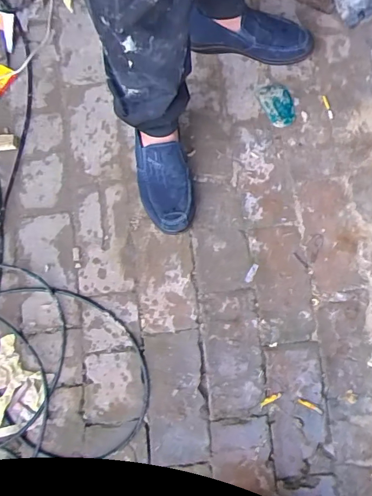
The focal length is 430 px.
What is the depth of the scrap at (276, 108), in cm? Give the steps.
Edges: (268, 84), (288, 126)
True size ≈ 10.1 cm
Size in the image = √((288 − 268)² + (126 − 84)²) = 47 px
Distance from the camera = focal length × true size ÷ size in the image = 430 × 10.1 ÷ 47 = 92.4 cm
